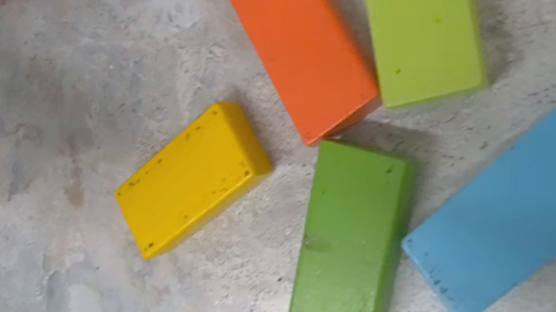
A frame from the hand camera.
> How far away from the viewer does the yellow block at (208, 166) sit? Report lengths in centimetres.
19.3 centimetres.
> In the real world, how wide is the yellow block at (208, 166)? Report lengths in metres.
0.031 metres.
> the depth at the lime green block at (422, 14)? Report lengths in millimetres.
159 millimetres.
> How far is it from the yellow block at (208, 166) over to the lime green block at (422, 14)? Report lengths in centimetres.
8.9 centimetres.
